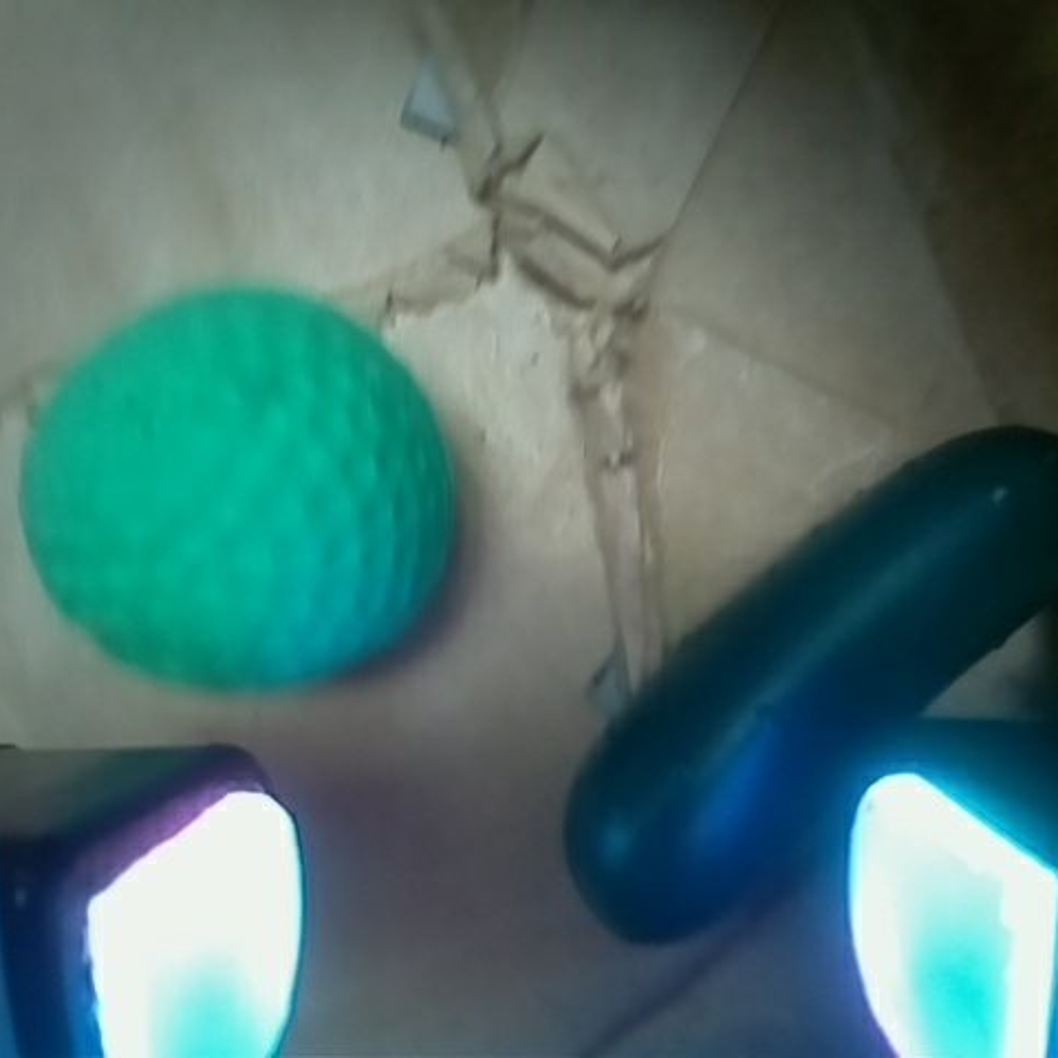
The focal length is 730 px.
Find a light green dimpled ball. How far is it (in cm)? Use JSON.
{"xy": [239, 488], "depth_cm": 5.9}
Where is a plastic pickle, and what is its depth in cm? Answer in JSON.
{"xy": [825, 684], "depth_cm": 7.1}
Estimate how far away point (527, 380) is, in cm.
9.3
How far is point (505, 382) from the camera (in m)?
0.093
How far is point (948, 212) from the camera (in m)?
0.092
